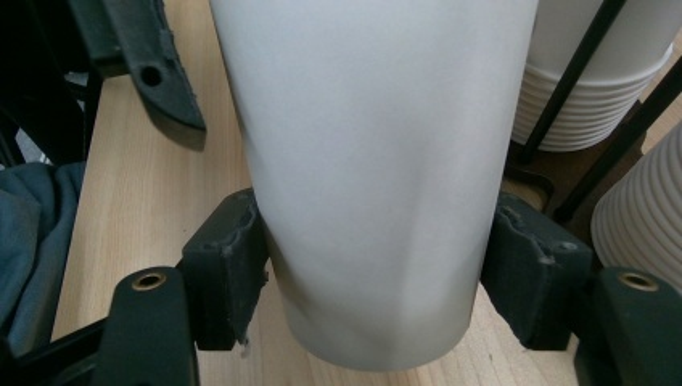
Query: distance from camera to point (179, 193), in centimetres? Tell me briefly.
Result: 23.2 cm, roughly.
Query: is the camera less than 30 cm away from point (629, 193)
Reply YES or NO.
Result: YES.
Query: Which one is farther, camera-wise: point (354, 208) or point (65, 332)? Tell me briefly.
Result: Point (65, 332) is deeper.
Query: Point (547, 306) is less than 3 cm from camera, true? Reply YES or NO.
Result: NO.
Query: How far does the camera sit from point (607, 188), in centimetres? Tell me briefly.
Result: Point (607, 188) sits about 18.2 cm away.
Query: How far does point (168, 198) lie from the point of view of this shot, in centimetres? Tell me briefly.
Result: 23.2 cm from the camera.
